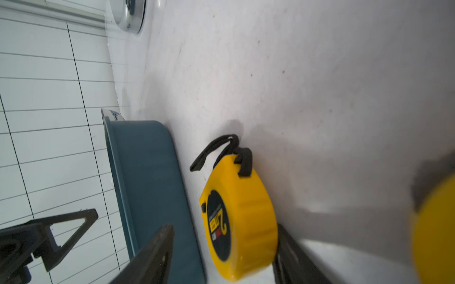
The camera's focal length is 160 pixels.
In the wrist camera image, pointing straight at the yellow tape measure at (241, 213) requires the gripper to move up.
Distance from the claw tips to the dark teal storage box at (147, 172) is estimated at one hundred seven millimetres.
The lateral shift required before the jaws line up with the yellow tape measure at (241, 213) is nine millimetres right.
